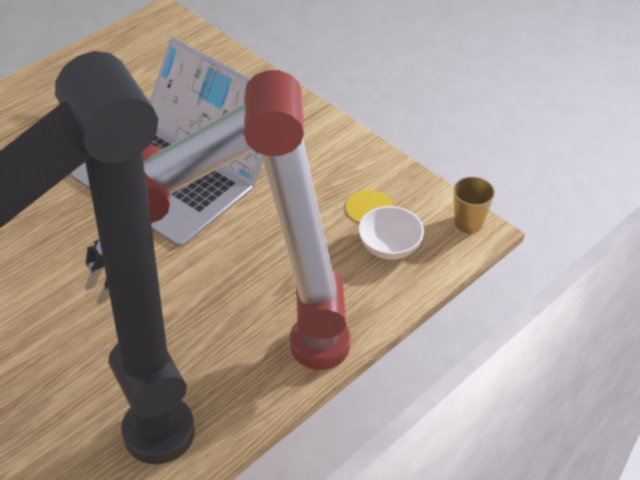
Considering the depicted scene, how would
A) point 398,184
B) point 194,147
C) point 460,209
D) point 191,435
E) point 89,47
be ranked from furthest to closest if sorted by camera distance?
point 89,47 > point 398,184 > point 460,209 > point 191,435 > point 194,147

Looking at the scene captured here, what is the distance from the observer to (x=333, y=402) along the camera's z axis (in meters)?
2.725

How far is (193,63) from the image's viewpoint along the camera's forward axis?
219.8 centimetres

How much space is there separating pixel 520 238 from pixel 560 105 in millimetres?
1621

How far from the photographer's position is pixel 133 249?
4.460 ft

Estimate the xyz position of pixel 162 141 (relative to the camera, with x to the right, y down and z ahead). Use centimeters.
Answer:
(-34.7, -21.7, 224.0)

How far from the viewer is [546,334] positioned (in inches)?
49.53

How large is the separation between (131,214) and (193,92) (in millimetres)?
936

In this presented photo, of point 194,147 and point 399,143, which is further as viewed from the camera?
point 399,143

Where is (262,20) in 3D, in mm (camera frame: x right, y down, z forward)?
(-221, -842, 3897)

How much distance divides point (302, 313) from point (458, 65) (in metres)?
2.185

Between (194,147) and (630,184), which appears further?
(630,184)

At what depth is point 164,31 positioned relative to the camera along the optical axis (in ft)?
8.322

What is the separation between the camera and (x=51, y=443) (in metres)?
1.737

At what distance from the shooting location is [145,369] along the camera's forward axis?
155.3 cm

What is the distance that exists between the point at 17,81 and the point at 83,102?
1.318m

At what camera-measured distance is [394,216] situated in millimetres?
2067
